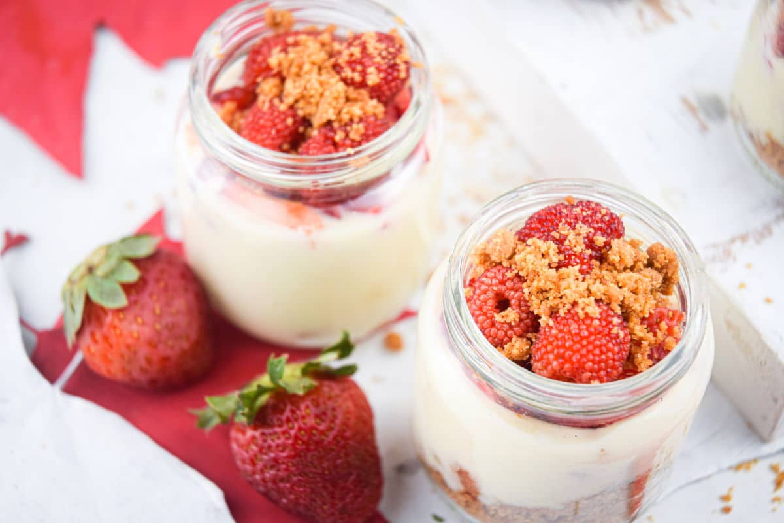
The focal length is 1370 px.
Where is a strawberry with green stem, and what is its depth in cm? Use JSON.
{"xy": [138, 314], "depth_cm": 35.9}
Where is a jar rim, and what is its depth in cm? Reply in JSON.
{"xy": [553, 389], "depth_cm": 29.0}
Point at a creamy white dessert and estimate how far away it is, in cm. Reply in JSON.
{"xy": [308, 247], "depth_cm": 34.9}
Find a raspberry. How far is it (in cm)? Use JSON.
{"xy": [571, 221], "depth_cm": 31.3}
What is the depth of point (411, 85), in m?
0.356
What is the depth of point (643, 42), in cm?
40.8
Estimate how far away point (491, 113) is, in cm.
44.8
